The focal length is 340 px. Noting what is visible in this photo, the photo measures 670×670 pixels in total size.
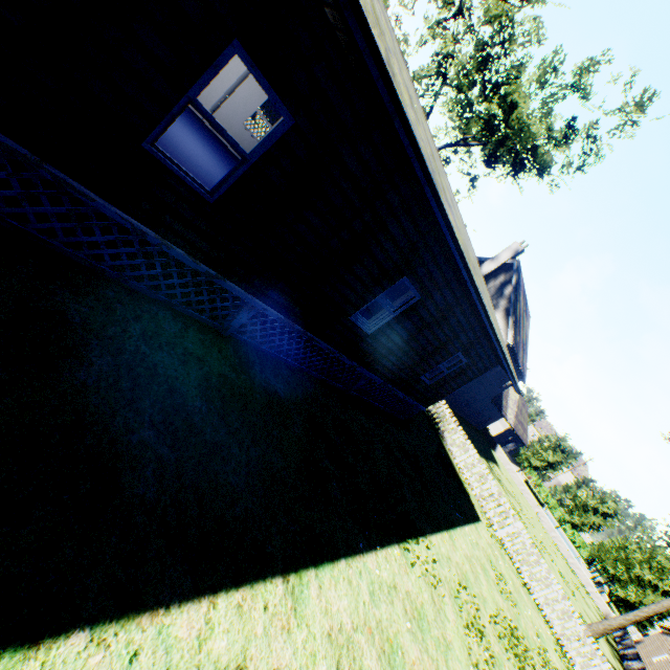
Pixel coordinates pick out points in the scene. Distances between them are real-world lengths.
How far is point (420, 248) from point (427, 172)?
2920 millimetres

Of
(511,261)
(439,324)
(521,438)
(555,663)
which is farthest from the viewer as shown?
(521,438)

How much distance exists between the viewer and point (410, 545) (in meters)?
8.00

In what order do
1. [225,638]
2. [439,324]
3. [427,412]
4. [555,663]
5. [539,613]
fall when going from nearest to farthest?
[225,638]
[439,324]
[555,663]
[539,613]
[427,412]

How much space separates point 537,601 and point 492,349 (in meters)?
11.5

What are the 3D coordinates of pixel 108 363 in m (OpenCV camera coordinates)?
(-2.85, 0.36, 4.21)

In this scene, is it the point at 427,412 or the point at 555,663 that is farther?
the point at 427,412

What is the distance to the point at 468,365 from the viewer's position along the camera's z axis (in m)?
12.4

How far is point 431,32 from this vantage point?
22250 mm

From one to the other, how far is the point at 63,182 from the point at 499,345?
9.19m

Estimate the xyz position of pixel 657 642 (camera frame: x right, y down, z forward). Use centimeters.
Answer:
(3757, 3574, 3897)

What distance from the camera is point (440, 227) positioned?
16.6 ft

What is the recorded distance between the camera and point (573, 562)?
113 feet

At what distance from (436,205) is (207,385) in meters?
4.44

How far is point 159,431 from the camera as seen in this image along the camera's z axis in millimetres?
4230

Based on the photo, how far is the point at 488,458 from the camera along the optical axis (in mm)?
32156

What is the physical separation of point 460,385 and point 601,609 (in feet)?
121

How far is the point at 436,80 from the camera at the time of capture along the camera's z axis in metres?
26.1

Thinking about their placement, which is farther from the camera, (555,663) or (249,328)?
(555,663)

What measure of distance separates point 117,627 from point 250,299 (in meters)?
4.62

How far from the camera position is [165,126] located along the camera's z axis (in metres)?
3.96

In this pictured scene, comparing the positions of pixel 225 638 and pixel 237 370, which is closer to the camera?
pixel 225 638

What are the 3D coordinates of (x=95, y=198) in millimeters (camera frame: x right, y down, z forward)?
(-2968, -1695, 4156)
